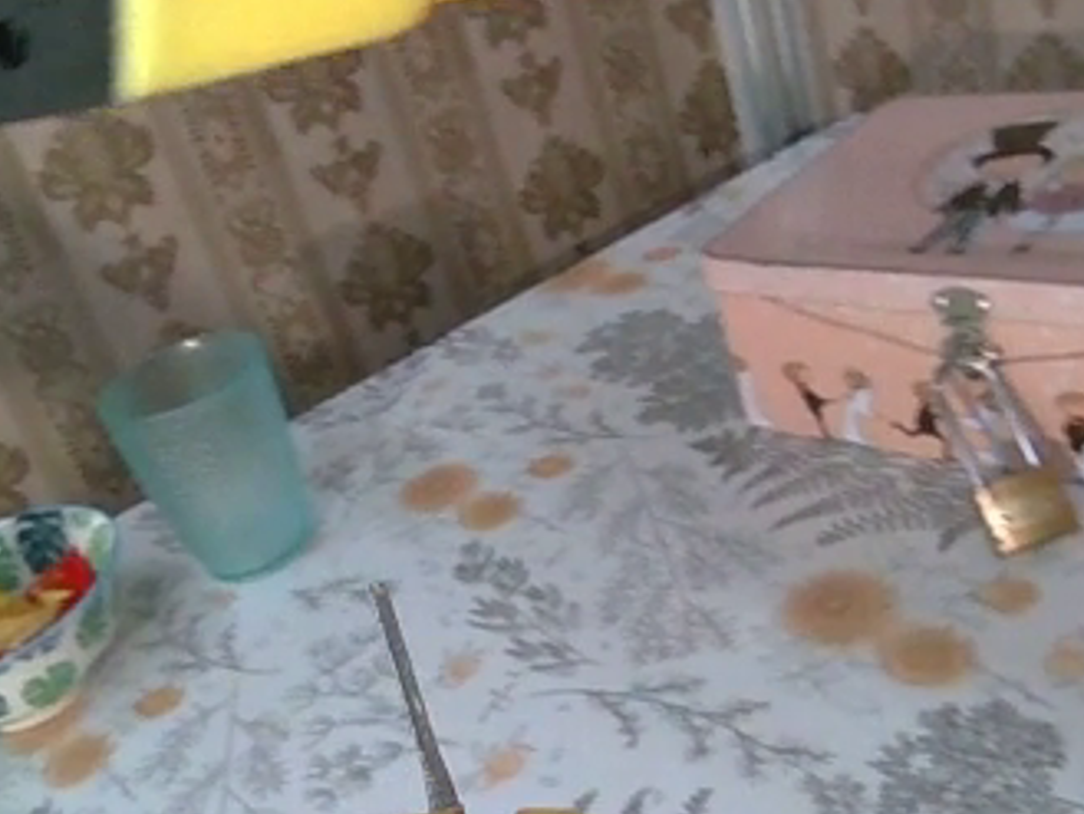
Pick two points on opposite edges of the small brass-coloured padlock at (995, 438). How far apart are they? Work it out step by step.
True span: about 9.6 cm
Edges: (933, 298), (1043, 545)
Apparent span = sqrt((1043 - 933)^2 + (545 - 298)^2) = 270 px
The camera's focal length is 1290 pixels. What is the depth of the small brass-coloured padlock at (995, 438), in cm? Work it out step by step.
Depth = focal length * true span / apparent span = 1290 * 9.6 / 270 = 45.9 cm
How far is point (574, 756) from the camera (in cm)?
43.3
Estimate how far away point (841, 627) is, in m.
0.450
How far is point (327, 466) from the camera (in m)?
0.668
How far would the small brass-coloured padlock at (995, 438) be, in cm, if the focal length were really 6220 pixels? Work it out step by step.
Depth = focal length * true span / apparent span = 6220 * 9.6 / 270 = 221.2 cm
